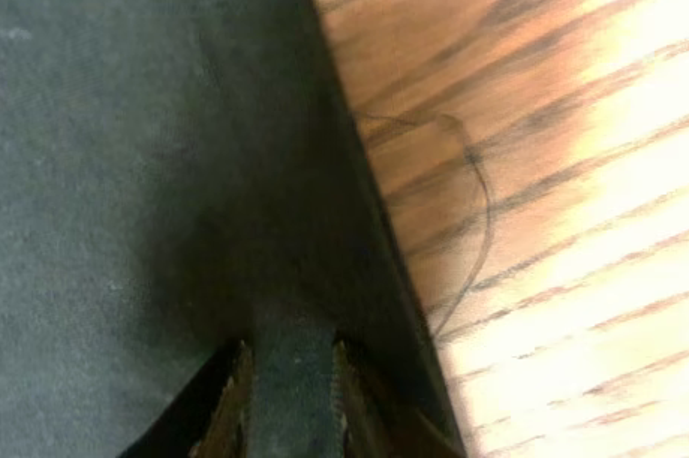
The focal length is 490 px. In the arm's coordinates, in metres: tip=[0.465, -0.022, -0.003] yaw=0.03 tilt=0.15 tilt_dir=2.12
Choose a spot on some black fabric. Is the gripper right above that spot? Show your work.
Black fabric: pixel (96, 201)
Where the gripper would land: (289, 365)
Gap right in the image ≈ -0.035 m
Gap up in the image ≈ 0.032 m
Image right, in the arm's axes = (cos(yaw), sin(yaw)) = (cos(0.03), sin(0.03)) = (1.000, 0.030)
Image up, in the arm's axes = (-sin(yaw), cos(yaw)) = (-0.030, 1.000)
Move = gap right × image right + gap up × image up = -0.035 × (1.000, 0.030) + 0.032 × (-0.030, 1.000) = (-0.036, 0.031) m
New position = tip + move = (0.465, -0.022) + (-0.036, 0.031) = (0.429, 0.009) m
Length of the move = √((-0.036)² + 0.031²) = 0.048 m
Lined up (within 0.02 m)? 0.048 ≥ 0.02, so no
